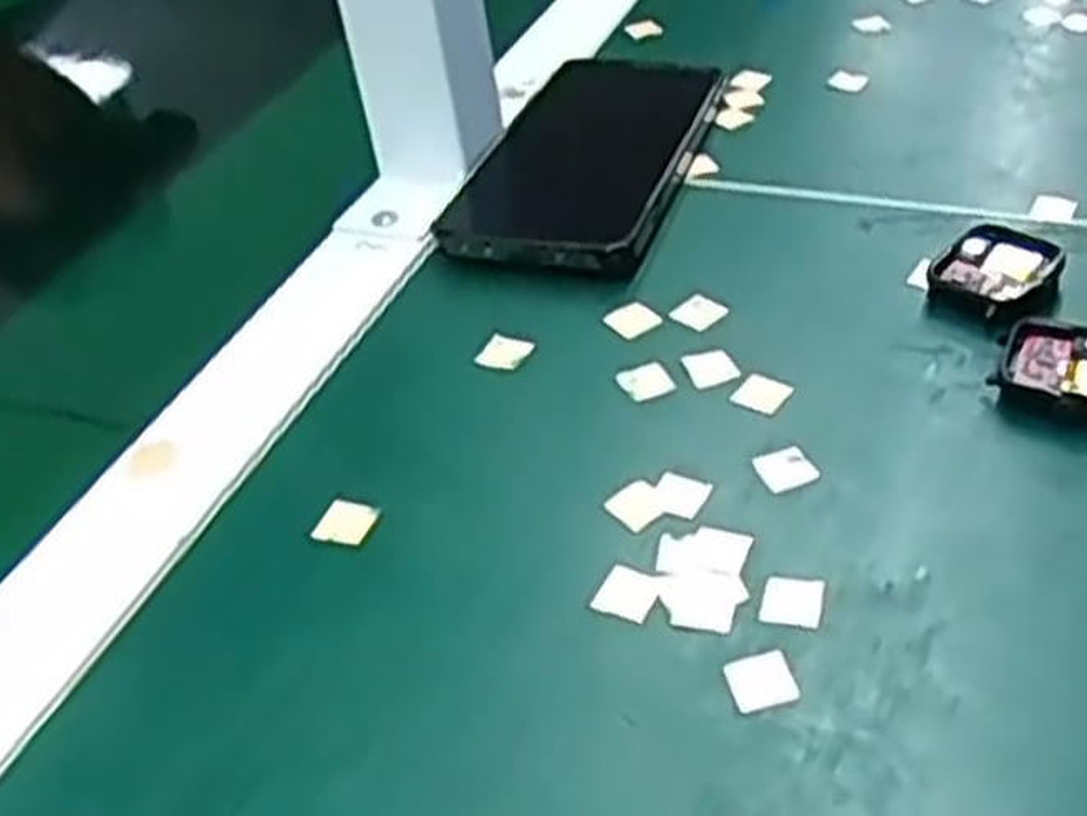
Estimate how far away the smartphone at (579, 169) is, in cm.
52.7
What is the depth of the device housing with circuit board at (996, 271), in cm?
45.3
